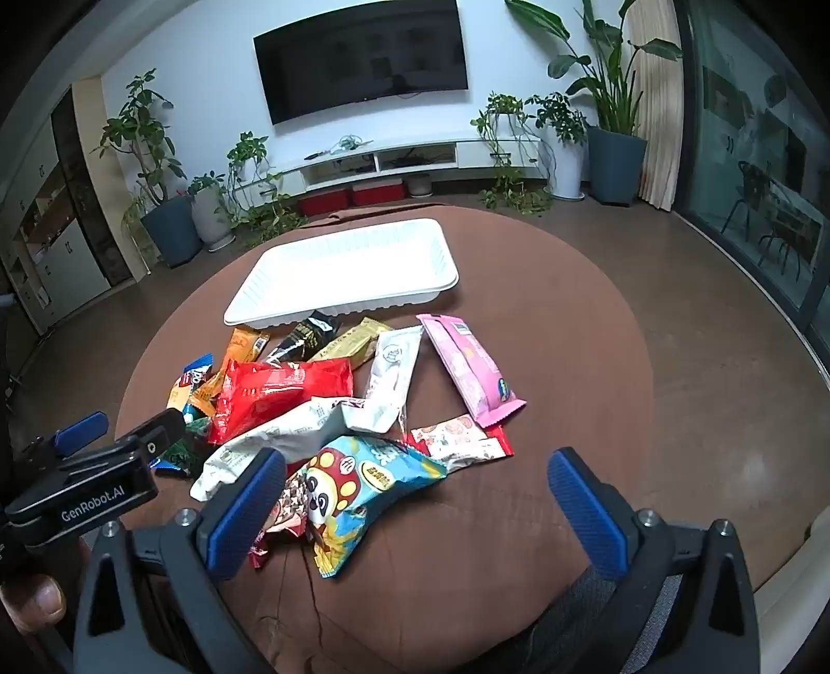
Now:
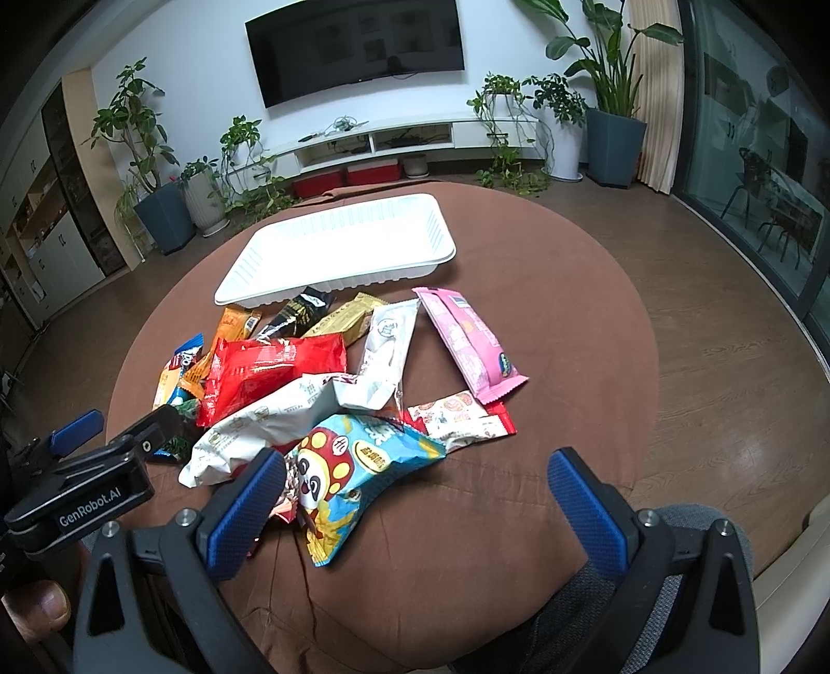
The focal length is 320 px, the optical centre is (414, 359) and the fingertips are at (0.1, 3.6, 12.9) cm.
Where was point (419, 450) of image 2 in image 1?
[421, 471]
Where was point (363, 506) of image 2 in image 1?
[368, 522]
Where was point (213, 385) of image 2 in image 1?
[224, 405]
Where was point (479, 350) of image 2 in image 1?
[479, 376]
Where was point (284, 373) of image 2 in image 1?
[294, 395]
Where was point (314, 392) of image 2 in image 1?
[323, 415]
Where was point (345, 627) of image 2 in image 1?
[350, 635]
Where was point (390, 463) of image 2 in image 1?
[394, 482]
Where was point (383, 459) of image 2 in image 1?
[388, 478]
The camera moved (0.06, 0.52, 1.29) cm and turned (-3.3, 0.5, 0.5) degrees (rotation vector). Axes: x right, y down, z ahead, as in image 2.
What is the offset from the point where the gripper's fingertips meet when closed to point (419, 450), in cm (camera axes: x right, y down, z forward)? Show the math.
Match in image 1: (421, 471)
Lens distortion: small
With the camera's turn undone = (421, 471) rotated by (3.3, -0.5, -0.5) degrees = (419, 451)
Disparity in y = 451 − 450 = 1 px, too small to triangulate
Depth ≈ 17.7 cm
Right of the camera ≈ 0.3 cm
Down from the camera ≈ 5.2 cm
From the fingertips = (right, down, depth) − fingertips = (0.3, 5.2, 17.7) − (0.1, 3.6, 12.9) = (0.2, 1.6, 4.8) cm
Between the fingers? no
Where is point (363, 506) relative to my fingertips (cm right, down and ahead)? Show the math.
Match in image 1: (368, 522)
Lens distortion: too large to triangulate
Depth ≈ 17.4 cm
Right of the camera ≈ -3.0 cm
Down from the camera ≈ 8.8 cm
From the fingertips = (right, down, depth) − fingertips = (-3.0, 8.8, 17.4) − (0.1, 3.6, 12.9) = (-3.1, 5.2, 4.5) cm
Between the fingers? no
